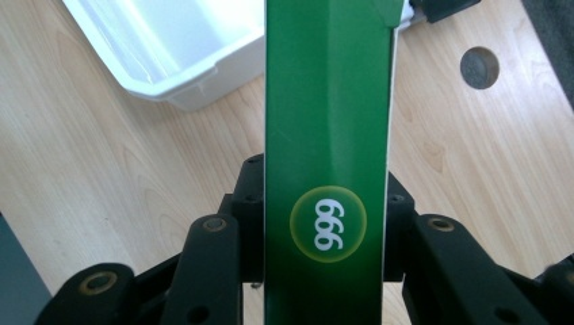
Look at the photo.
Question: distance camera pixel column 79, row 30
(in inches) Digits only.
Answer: 11.1

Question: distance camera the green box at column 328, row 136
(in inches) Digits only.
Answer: 2.7

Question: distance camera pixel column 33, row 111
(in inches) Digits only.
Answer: 10.9

